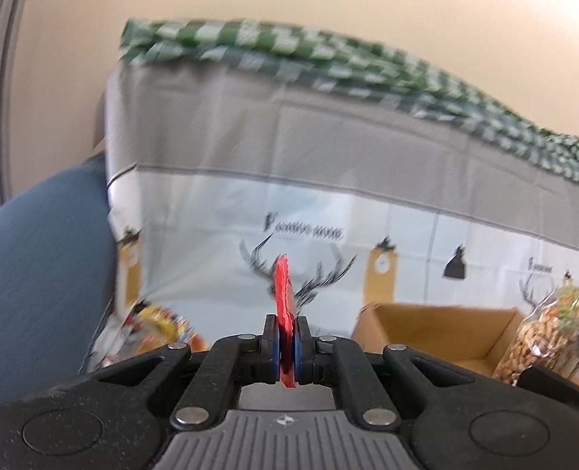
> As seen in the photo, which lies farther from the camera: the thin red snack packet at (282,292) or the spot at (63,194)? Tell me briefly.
That's the spot at (63,194).
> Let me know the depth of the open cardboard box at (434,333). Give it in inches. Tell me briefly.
Somewhere near 15.0 inches.
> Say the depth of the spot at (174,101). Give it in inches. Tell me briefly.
The depth is 17.8 inches.
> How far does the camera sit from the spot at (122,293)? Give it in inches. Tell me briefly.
I'd estimate 14.5 inches.
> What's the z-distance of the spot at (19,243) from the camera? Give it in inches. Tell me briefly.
The depth is 9.1 inches.
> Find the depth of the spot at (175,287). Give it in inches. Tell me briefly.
Its depth is about 18.5 inches.
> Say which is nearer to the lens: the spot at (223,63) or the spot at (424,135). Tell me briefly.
The nearer one is the spot at (223,63).
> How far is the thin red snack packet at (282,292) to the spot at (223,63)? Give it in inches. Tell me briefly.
17.4 inches or so.
